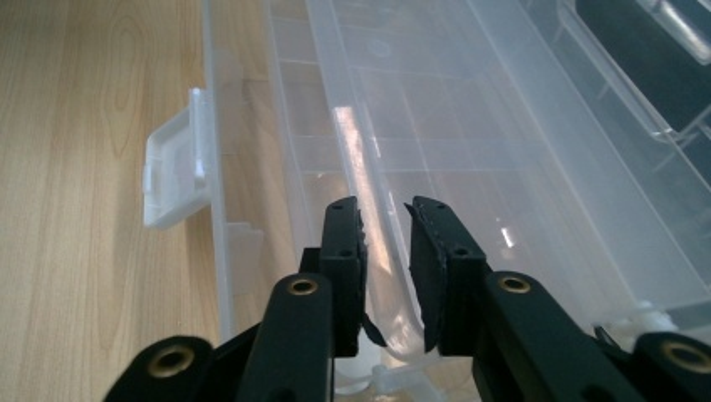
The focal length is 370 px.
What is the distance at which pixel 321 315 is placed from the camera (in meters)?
0.061

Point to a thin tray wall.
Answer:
(369, 201)

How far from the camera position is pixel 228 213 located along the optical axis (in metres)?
0.277

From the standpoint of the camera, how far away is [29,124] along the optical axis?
26.6cm

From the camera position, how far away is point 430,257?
0.276 ft

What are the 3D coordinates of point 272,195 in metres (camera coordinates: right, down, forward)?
(-0.067, -0.005, 0.296)

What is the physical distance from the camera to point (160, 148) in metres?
0.221

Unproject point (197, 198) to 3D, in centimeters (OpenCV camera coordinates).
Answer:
(-7.9, -0.1, 18.2)

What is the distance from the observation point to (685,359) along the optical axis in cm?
5.5

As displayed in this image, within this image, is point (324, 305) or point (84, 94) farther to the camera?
point (84, 94)

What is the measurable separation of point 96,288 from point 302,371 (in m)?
0.233

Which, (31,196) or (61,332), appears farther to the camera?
(31,196)

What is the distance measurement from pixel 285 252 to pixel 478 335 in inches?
8.42

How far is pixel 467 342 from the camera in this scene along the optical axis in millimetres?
79

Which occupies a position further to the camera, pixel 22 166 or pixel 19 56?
pixel 19 56

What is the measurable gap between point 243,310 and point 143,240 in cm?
8.4

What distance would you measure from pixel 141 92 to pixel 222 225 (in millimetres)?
219

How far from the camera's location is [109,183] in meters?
0.261

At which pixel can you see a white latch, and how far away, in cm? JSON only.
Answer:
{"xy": [171, 176], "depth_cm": 20.3}
